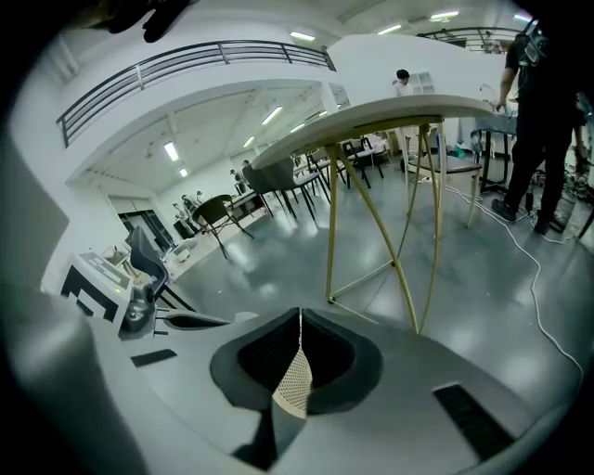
Of the two, pixel column 371, row 251 and pixel column 281, row 274, the farther is pixel column 281, row 274.
Of the two, pixel column 225, row 272 and pixel column 257, row 224, the farther is pixel column 257, row 224.
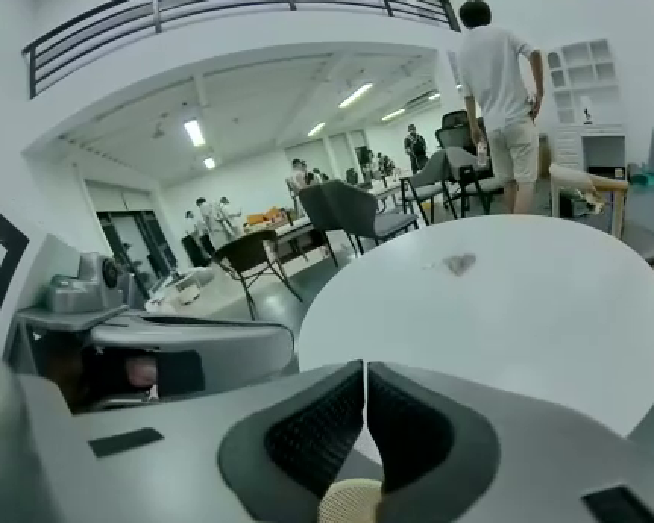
Of the two, pixel column 204, row 256 and pixel column 301, row 344, the farther is pixel column 204, row 256.
Of the two, pixel column 434, row 188 and pixel column 190, row 152, the farther is pixel column 190, row 152.
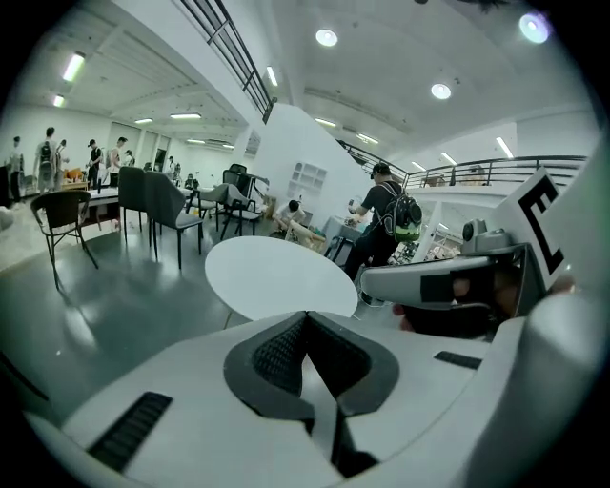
Of the two, the table located at column 277, row 277 and pixel column 375, row 307, the farther is pixel column 375, row 307.
Of the two, pixel column 187, row 222 and pixel column 226, row 242, the farther is pixel column 187, row 222.
